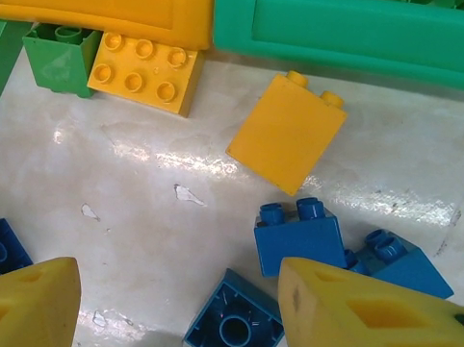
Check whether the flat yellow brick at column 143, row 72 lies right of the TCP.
Nope.

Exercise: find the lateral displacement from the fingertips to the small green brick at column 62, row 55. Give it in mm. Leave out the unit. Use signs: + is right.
-54

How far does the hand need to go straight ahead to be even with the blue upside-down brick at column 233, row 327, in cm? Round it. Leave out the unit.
4

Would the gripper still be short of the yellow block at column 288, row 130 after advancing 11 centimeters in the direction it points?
Nope.

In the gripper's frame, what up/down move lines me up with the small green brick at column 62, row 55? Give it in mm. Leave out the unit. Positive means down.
-29

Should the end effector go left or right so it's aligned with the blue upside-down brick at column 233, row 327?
right

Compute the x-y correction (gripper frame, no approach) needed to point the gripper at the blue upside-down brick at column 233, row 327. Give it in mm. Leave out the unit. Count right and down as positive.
24, 72

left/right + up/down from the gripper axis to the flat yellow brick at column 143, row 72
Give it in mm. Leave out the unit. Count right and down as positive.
-16, -22

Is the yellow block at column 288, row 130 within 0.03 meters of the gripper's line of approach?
Nope.

